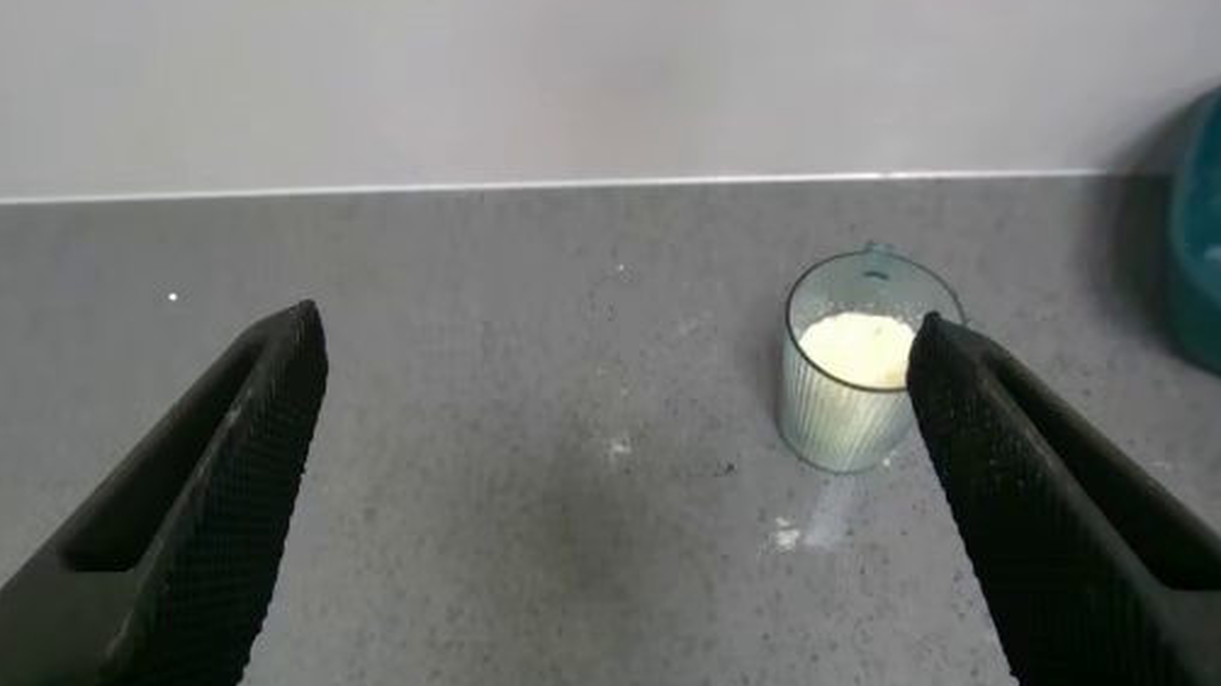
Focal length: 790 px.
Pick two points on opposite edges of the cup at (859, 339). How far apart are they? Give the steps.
True span ≈ 12.4 cm
Edges: (800, 456), (902, 257)
Span in the image = √((902 - 800)² + (456 - 257)²) = 224 px
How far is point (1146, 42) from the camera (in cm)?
47.1
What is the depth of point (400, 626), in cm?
44.5
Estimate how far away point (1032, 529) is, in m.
0.090
